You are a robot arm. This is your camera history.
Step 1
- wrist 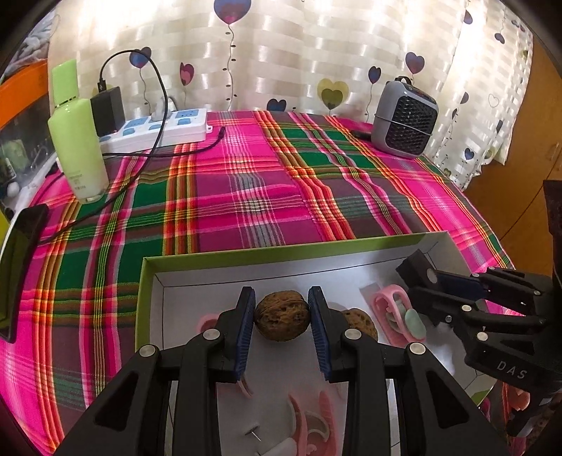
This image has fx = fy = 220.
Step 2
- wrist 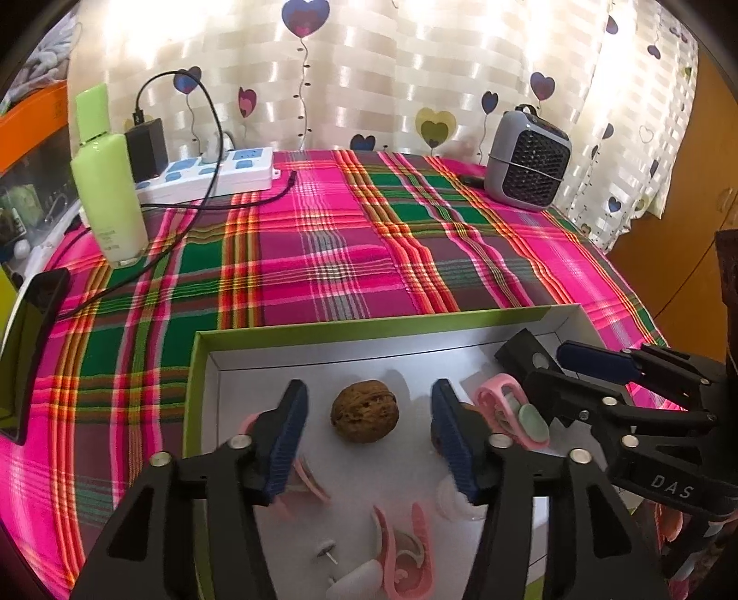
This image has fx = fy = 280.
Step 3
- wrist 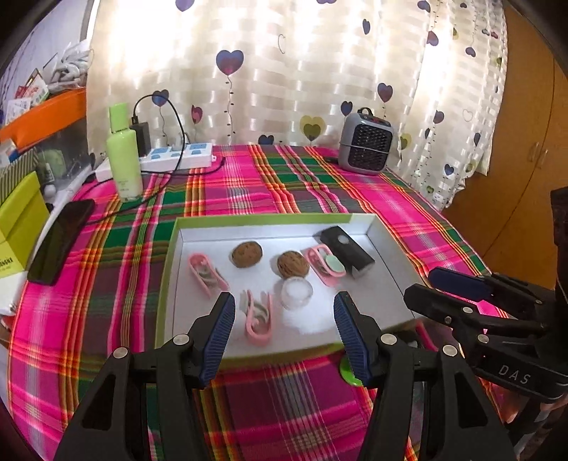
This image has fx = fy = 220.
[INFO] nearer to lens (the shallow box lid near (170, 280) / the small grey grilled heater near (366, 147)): the shallow box lid
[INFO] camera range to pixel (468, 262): 27.9 centimetres
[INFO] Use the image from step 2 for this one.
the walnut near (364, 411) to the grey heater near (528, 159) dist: 34.7 centimetres
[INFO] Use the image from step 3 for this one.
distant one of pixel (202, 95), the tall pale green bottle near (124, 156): pixel (202, 95)
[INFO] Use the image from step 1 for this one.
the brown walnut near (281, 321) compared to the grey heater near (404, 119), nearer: the brown walnut
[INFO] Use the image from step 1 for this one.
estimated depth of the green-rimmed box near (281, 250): 12.3 centimetres
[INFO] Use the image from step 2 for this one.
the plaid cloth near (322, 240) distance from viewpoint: 21.5 centimetres
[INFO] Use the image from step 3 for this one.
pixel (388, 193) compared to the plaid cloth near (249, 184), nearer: the plaid cloth near (249, 184)
